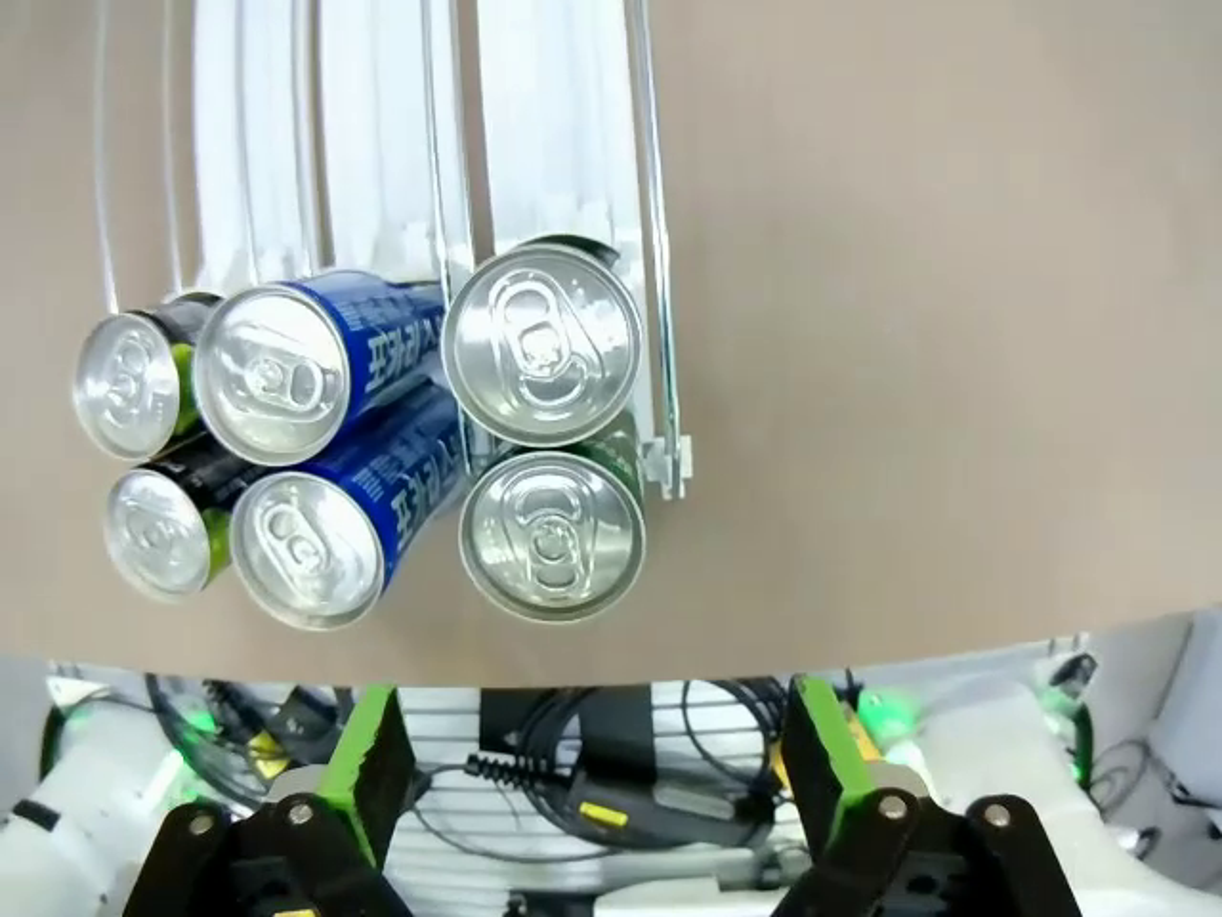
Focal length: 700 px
Q1. how wide would u say the green can located at column 554, row 516 is
Use inches. Number only.
A1. 2.1

Q2. Which one's further back, the green can located at column 554, row 516 or the can rack located at column 319, row 75?
A2. can rack

Q3. The can rack located at column 319, row 75 and the green can located at column 554, row 516: distance in inches? Number only.
A3. 9.7

